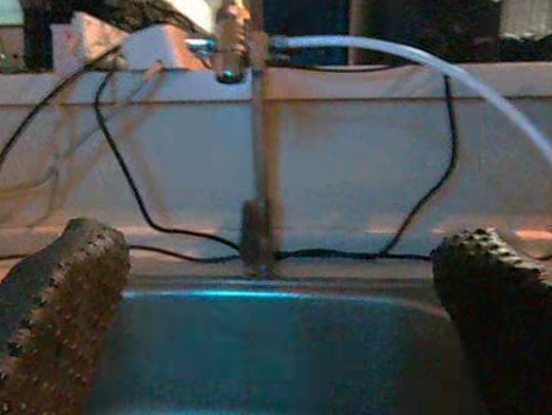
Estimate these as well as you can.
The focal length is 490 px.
Prompt: Range to the point at (374,354)?
Response: 50.6 centimetres.

Prompt: Give me the depth of the point at (445,117).
Response: 54.1 centimetres.

Prompt: How far away does the point at (365,328) sit from the point where this was shot?
Response: 50.6 centimetres.

Prompt: What is the distance between the camera and the point at (182,124)?
Response: 55.6 centimetres.

Prompt: Compute the depth of the point at (151,336) in camera coordinates.
Response: 52.6 centimetres.

Prompt: How far does the point at (182,124) sit from the point at (151,336)?
Response: 24.3 centimetres.

